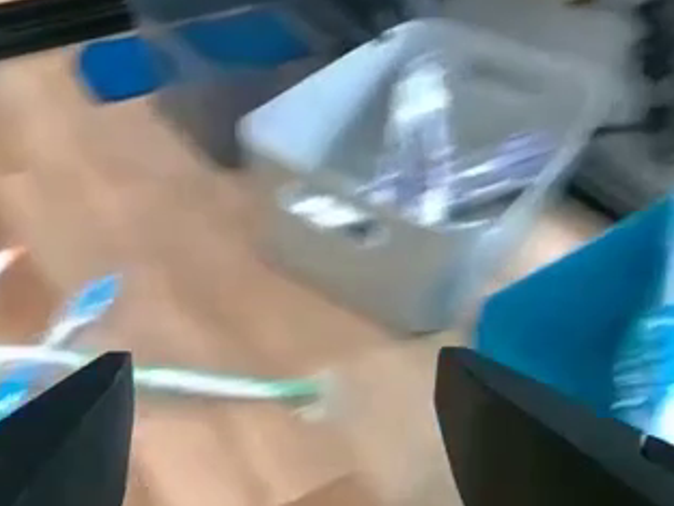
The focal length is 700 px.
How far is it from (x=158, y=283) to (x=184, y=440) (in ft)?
0.348

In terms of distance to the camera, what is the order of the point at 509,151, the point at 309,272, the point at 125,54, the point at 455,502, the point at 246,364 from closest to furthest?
1. the point at 455,502
2. the point at 246,364
3. the point at 309,272
4. the point at 509,151
5. the point at 125,54

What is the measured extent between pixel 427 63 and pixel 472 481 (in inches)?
16.20

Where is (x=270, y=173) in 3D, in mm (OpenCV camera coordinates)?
(-35, -41, 359)

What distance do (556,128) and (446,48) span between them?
89 millimetres

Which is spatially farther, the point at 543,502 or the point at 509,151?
the point at 509,151

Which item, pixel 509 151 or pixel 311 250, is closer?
pixel 311 250

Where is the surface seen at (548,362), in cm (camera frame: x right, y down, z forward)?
(10.5, 5.6, 37.3)

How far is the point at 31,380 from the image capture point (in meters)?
0.320

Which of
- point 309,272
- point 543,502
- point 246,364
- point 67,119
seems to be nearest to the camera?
point 543,502

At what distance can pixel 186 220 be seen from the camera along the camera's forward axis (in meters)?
0.430

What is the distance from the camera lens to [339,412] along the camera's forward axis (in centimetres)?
33.4

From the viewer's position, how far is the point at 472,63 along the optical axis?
1.573 ft

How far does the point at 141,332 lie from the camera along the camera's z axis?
0.356 metres

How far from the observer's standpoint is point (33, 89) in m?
0.534

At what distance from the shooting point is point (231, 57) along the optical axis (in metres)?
0.590

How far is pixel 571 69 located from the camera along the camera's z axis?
0.442 meters

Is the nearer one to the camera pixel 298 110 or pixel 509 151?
pixel 298 110

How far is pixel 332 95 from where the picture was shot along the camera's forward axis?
43.6 centimetres

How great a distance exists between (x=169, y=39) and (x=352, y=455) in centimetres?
29.0

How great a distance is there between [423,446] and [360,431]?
0.093 feet

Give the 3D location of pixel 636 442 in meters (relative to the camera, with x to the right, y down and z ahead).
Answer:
(0.031, 0.020, 0.078)

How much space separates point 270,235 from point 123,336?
0.323 feet
